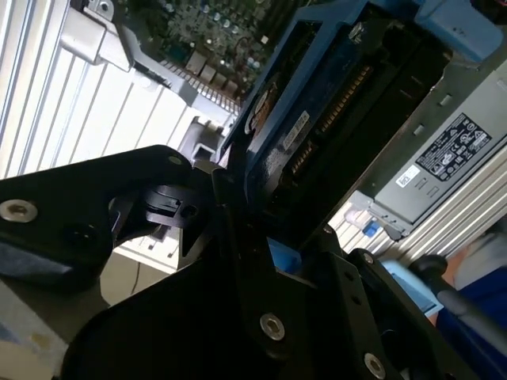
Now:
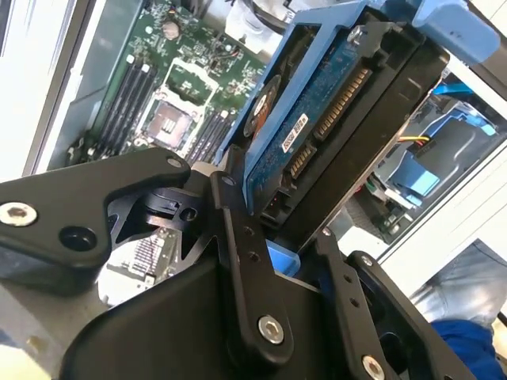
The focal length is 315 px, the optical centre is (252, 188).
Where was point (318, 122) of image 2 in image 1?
moved
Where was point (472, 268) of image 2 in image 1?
out of view
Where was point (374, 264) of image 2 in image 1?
on the gripper
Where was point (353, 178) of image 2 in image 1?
moved
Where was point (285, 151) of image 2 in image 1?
moved
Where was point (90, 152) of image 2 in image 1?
out of view
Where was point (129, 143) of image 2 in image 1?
out of view
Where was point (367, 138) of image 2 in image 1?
moved
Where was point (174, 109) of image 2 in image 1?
out of view
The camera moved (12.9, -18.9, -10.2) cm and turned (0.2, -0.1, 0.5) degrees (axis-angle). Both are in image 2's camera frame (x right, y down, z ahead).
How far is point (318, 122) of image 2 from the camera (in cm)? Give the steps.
Same point in image 1: it moved, so can't triangulate
Depth by eye ≈ 10.4 cm
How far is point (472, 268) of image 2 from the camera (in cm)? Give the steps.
Same point in image 1: out of view, so can't triangulate
Depth by eye ≈ 102.7 cm
